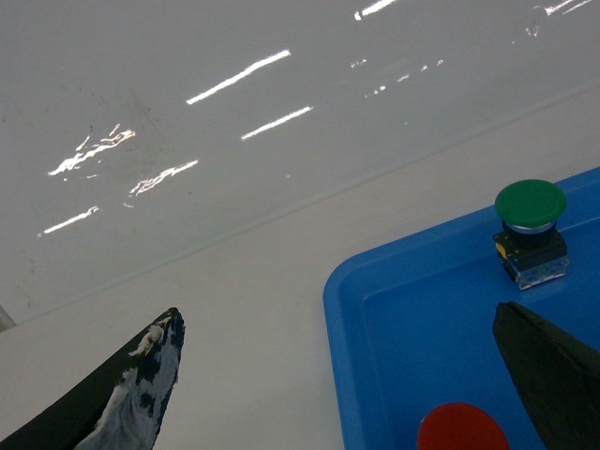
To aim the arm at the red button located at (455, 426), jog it 57 mm to the right and 87 mm down.
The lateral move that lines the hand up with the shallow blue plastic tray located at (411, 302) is 76 mm to the right.
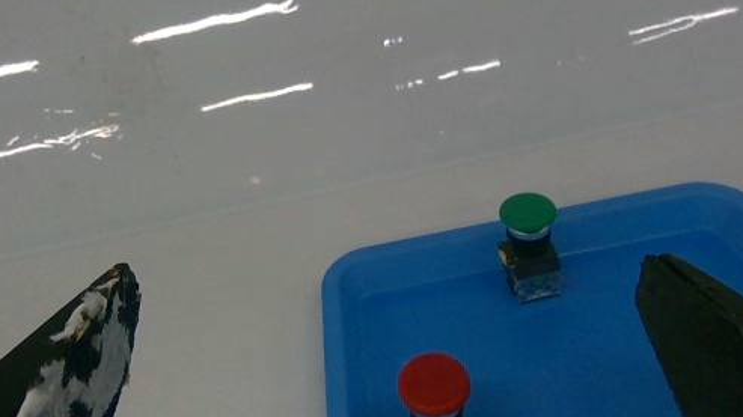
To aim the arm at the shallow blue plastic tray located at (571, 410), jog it 135 mm to the right and 256 mm down.
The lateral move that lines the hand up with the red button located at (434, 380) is 44 mm to the right.
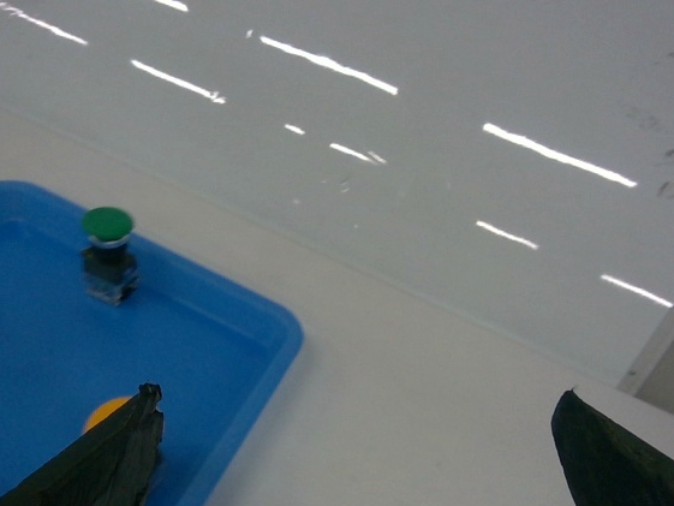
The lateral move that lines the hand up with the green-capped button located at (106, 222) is 170 mm to the left.
